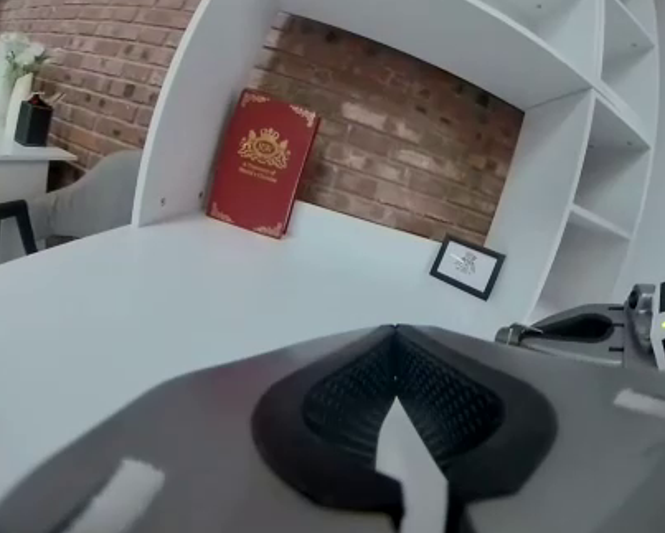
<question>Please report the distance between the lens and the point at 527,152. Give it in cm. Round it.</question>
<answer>43 centimeters</answer>
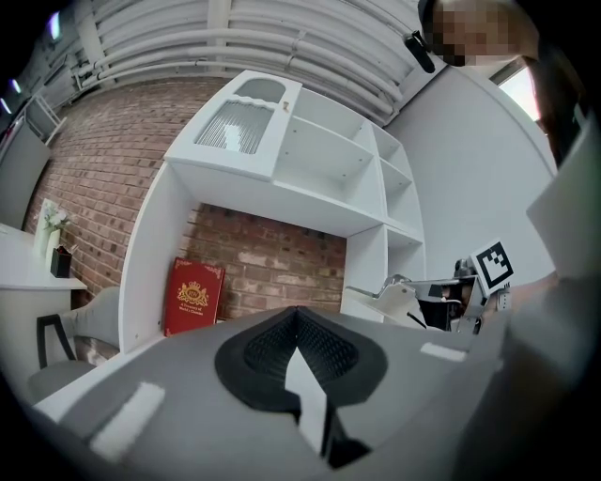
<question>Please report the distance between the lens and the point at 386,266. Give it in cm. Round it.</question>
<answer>42 centimeters</answer>
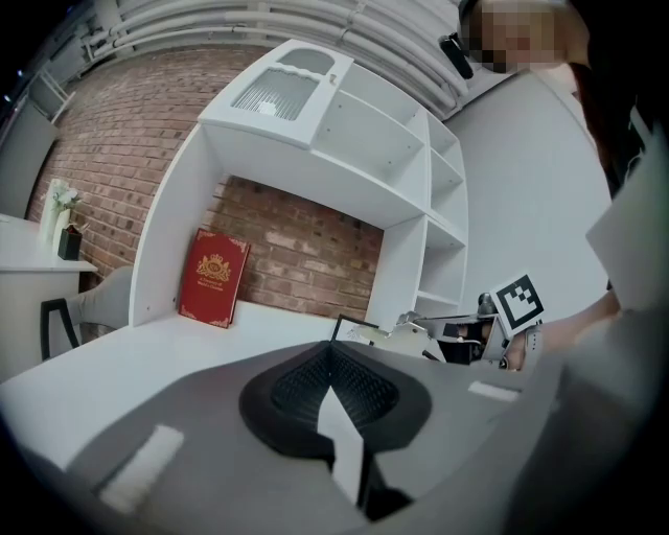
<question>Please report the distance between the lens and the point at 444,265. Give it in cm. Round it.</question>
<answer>62 centimeters</answer>
